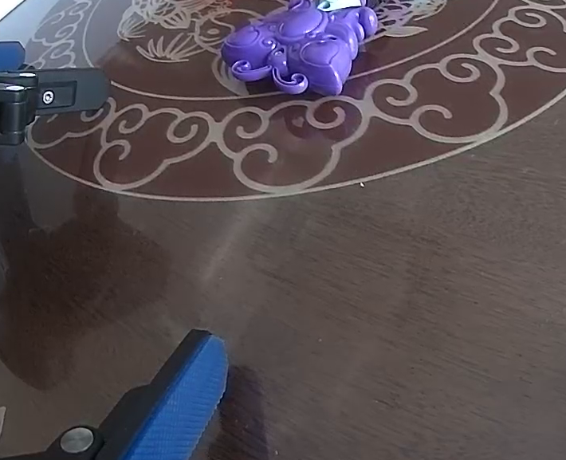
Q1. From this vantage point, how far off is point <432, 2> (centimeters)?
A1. 20.2

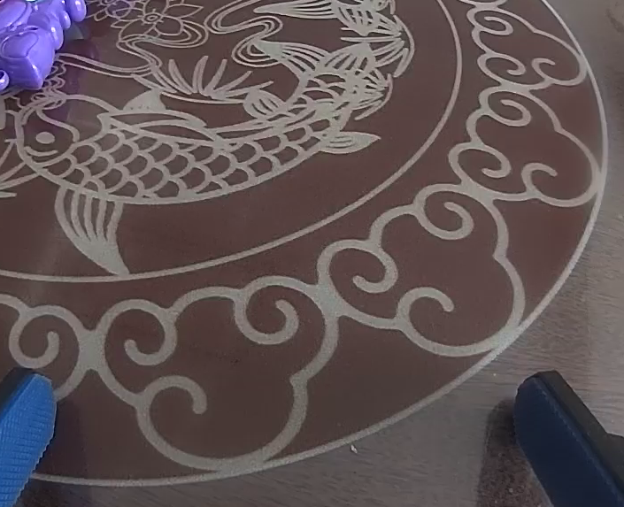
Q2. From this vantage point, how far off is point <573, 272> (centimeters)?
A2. 13.5

